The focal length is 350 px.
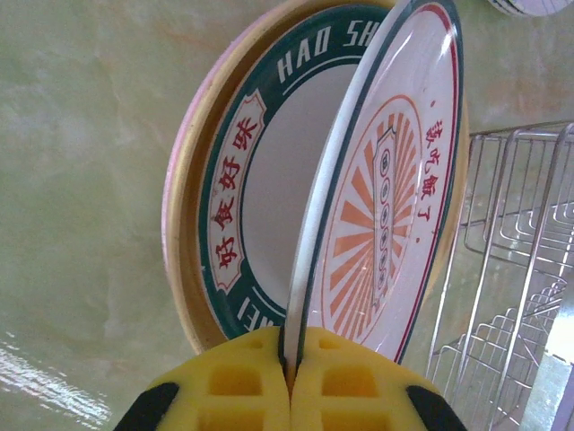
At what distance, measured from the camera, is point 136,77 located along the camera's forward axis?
0.433 feet

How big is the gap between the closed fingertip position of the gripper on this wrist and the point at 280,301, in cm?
7.9

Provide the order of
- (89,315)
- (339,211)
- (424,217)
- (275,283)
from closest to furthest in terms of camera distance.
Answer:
(339,211) → (89,315) → (275,283) → (424,217)

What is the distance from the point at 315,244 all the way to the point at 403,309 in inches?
5.95

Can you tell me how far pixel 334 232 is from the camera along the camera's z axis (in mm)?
109

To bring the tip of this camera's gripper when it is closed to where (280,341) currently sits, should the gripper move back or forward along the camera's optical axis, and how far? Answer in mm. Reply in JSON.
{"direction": "back", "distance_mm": 17}

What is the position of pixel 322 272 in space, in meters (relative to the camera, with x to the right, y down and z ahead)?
(0.011, 0.018, 0.110)

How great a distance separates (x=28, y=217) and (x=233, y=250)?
74mm

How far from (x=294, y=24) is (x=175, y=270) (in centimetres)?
9.6

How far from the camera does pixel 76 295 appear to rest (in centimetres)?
14.0

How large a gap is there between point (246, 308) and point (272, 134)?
0.246 ft

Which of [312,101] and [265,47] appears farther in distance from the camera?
[312,101]

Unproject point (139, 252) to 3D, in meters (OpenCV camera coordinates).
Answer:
(-0.063, 0.016, 0.151)

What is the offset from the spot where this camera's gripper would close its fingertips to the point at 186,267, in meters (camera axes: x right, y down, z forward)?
(-0.036, -0.012, 0.025)

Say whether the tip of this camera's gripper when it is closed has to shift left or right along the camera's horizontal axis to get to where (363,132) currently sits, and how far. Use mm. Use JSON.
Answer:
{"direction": "right", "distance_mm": 23}

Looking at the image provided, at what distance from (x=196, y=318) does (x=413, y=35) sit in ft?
0.398

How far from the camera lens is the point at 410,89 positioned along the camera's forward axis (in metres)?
0.134

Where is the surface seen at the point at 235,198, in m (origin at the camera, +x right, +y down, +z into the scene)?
(-0.020, -0.006, 0.138)

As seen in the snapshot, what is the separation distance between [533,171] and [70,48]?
16.48 inches

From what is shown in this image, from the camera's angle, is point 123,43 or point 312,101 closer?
point 123,43

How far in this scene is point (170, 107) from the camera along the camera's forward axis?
142mm

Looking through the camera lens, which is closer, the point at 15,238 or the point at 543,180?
the point at 15,238

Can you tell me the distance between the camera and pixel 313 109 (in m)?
0.163

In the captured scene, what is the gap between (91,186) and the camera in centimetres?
13.3

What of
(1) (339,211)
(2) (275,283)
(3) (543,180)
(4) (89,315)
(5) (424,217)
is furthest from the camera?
(3) (543,180)

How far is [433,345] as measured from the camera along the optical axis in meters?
0.327

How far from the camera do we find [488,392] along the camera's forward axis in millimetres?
482
